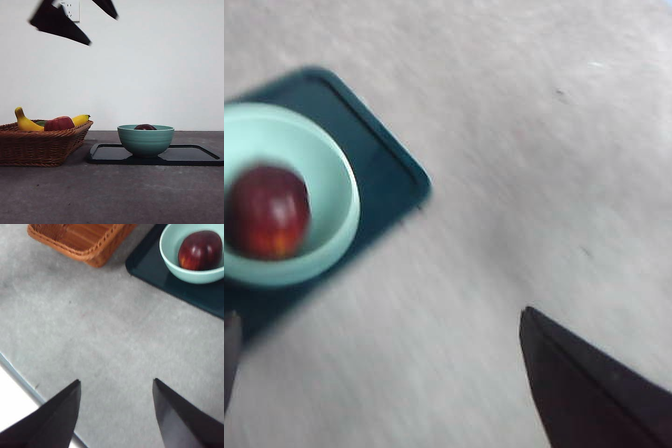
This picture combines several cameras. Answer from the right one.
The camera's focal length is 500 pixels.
Operator: Relative to where the hand is now, is the plum at <265, 210> left or right?
Robot: left
Operator: The bowl at <336, 176> — how far ahead of the fingertips along the approach axis? Report lengths in cm. Number only.
Robot: 24.6
Operator: How far across, left or right, is the bowl at <336, 176> from the jaws? Report lengths in cm.
Robot: left 3.4
Operator: In the approach direction, what's the distance between the fingertips and the plum at <265, 210>? Report lengths in cm. Number only.
Robot: 19.1
